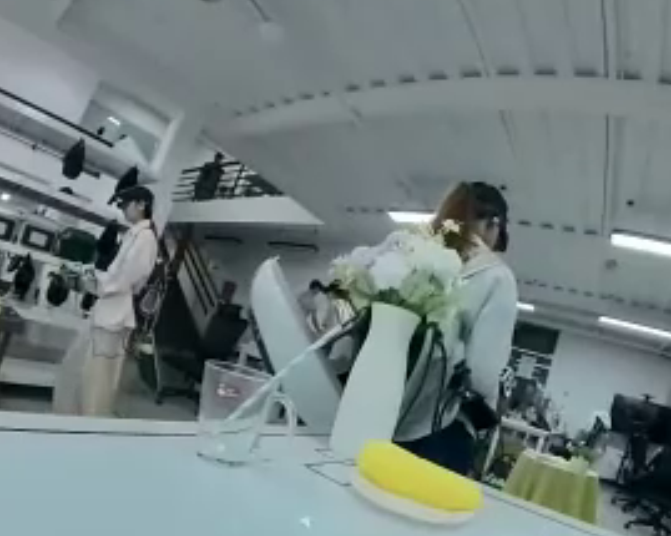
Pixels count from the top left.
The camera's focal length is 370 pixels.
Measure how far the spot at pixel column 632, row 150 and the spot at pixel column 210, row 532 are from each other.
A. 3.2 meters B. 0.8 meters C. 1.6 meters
A. 3.2 meters

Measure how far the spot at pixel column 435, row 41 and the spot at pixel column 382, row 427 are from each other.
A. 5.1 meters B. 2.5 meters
B. 2.5 meters

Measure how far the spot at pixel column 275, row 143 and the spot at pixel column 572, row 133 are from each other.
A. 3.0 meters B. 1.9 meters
A. 3.0 meters

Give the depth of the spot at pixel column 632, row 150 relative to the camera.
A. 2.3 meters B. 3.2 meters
A. 2.3 meters

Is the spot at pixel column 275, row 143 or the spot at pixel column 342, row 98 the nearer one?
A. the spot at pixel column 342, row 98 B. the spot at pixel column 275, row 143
A. the spot at pixel column 342, row 98

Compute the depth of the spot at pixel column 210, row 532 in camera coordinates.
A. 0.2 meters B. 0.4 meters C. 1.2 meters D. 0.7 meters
A. 0.2 meters

